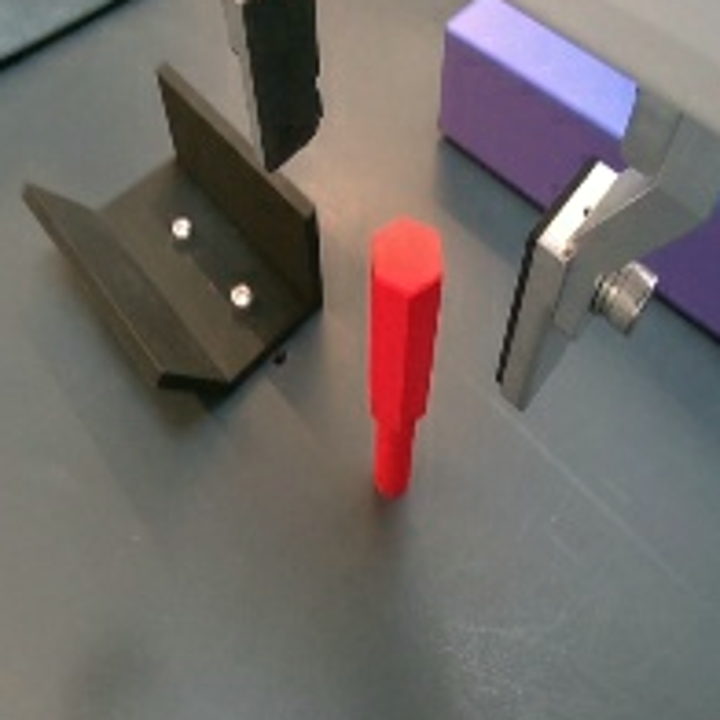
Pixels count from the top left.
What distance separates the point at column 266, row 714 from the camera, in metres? About 0.203 m.
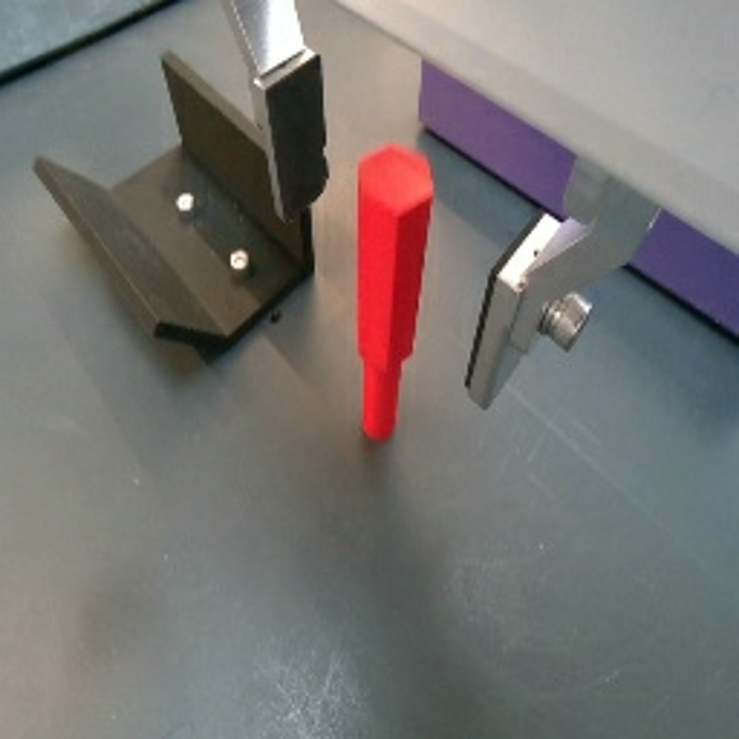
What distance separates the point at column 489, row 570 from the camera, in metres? About 0.177 m.
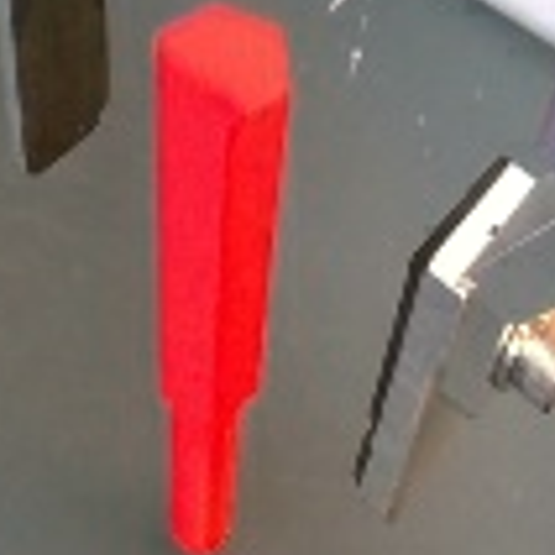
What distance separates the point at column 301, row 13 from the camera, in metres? About 0.324 m.
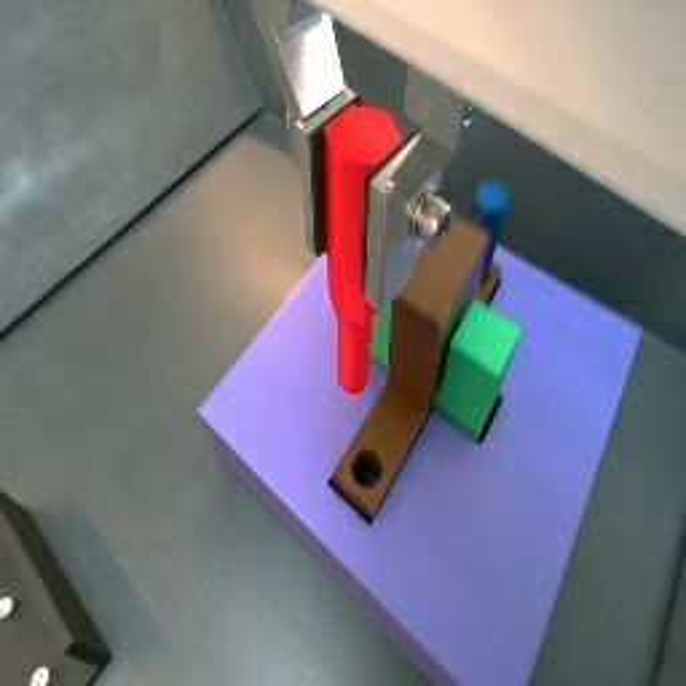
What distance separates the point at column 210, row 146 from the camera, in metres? About 0.516 m.
